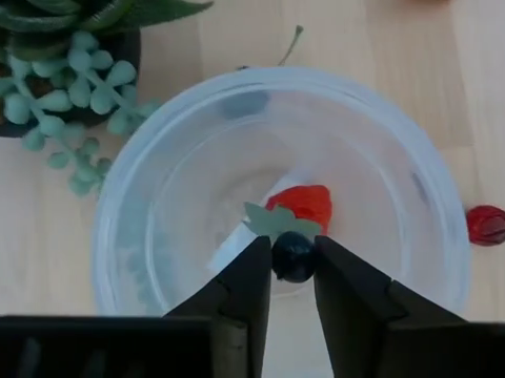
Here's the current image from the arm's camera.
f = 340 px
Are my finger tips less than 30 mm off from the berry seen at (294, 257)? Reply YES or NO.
YES.
